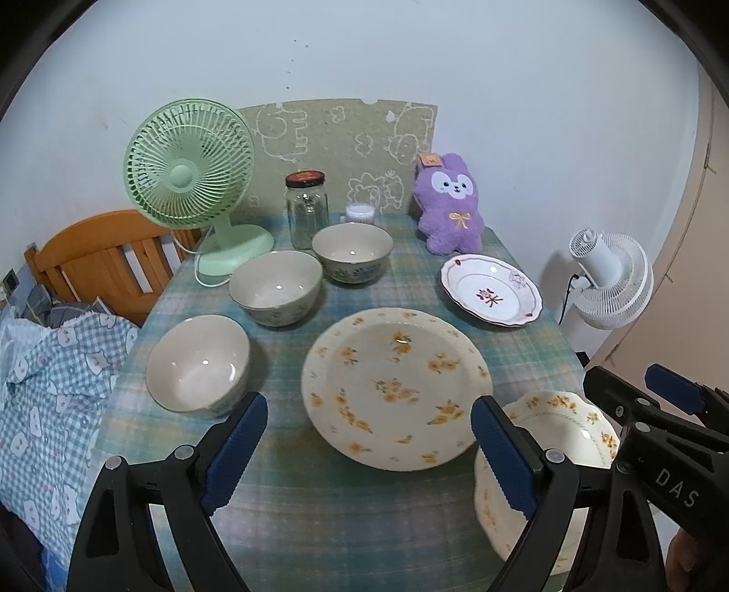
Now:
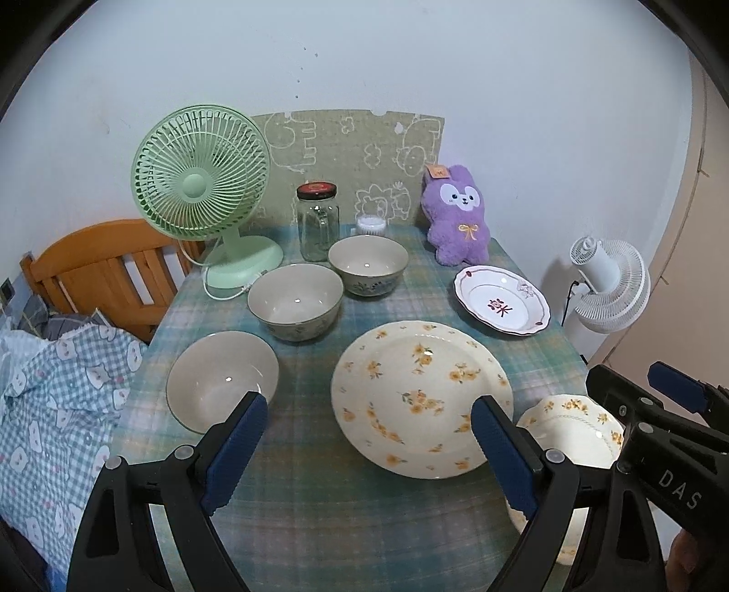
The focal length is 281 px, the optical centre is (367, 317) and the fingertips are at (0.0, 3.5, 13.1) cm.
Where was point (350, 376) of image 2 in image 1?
[323, 362]
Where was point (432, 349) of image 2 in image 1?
[411, 337]
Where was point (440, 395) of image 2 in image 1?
[416, 384]
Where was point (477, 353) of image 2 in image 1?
[458, 342]
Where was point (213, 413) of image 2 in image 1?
[192, 394]
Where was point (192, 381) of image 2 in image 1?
[170, 363]
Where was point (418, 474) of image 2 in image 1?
[381, 465]
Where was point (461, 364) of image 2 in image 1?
[440, 354]
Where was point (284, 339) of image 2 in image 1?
[264, 324]
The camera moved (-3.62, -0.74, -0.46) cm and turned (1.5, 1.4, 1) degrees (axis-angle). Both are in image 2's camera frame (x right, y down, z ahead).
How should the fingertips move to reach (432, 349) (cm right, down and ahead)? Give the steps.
Same point in image 1: (411, 337)
Lens distortion: small
Corrected for the turn = (411, 337) rotated by (-1.5, -1.4, -1) degrees = (404, 344)
Parallax in x = 404 - 432 = -28 px
Pixels from centre = 404 - 367 = 37 px
Depth = (focal length * move right - pixels from centre * move ahead) / parallax = (281 * (-3.62) - 37 * (-0.46)) / (-28) = (-1017.22 - (-17.02)) / (-28) = -1000.2 / (-28) = 35.7 cm
Right of the camera = (x - centre x) * depth / focal length = (432 - 367) * 35.7 / 281 = 8.3 cm
Down from the camera = (y - centre y) * depth / focal length = (349 - 317) * 35.7 / 281 = 4.1 cm
Offset = (right, down, depth) - fingertips = (8.3, 4.1, 35.7) - (0.0, 3.5, 13.1) = (8.3, 0.6, 22.6) cm
If I closed now, would that point be between the fingertips? no
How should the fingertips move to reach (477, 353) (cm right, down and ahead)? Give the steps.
Same point in image 1: (458, 342)
Lens distortion: too large to triangulate
Depth by eye ~ 33.0 cm
Right of the camera ~ 13.8 cm
Down from the camera ~ 4.4 cm
Offset = (right, down, depth) - fingertips = (13.8, 4.4, 33.0) - (0.0, 3.5, 13.1) = (13.8, 0.9, 19.9) cm
If I closed now, would that point be between the fingertips? no
